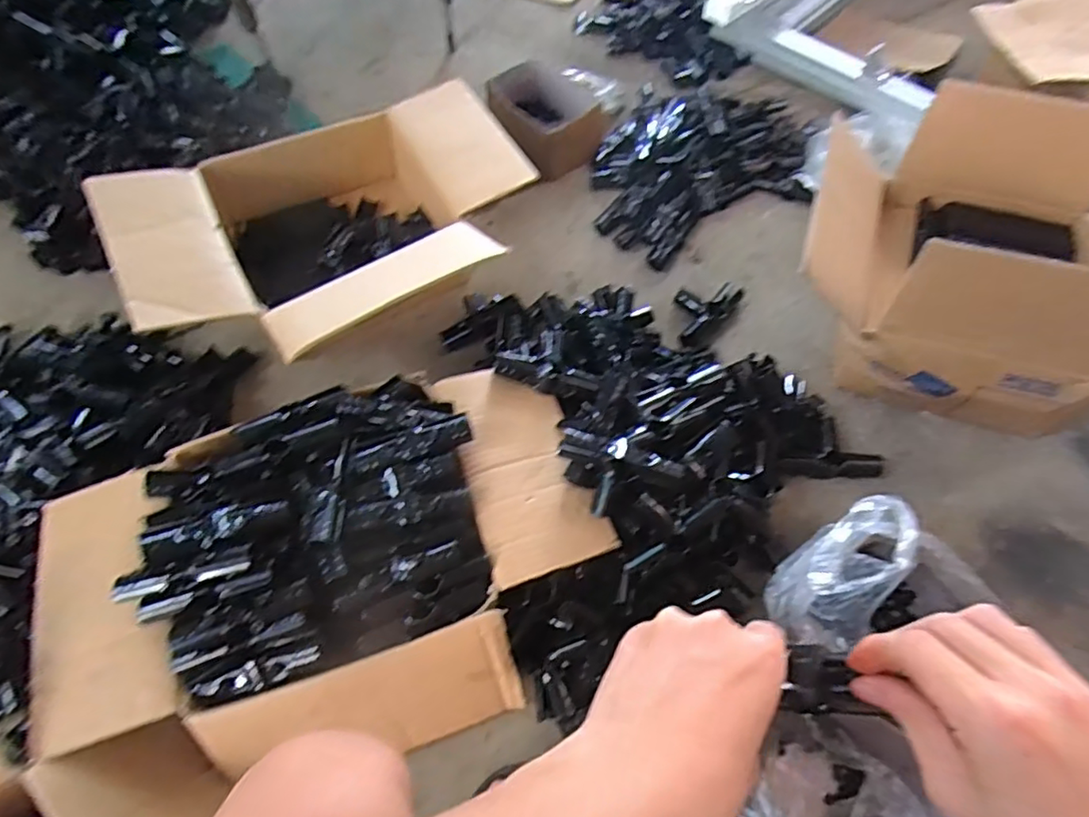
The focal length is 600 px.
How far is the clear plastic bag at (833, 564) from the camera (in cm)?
65.9
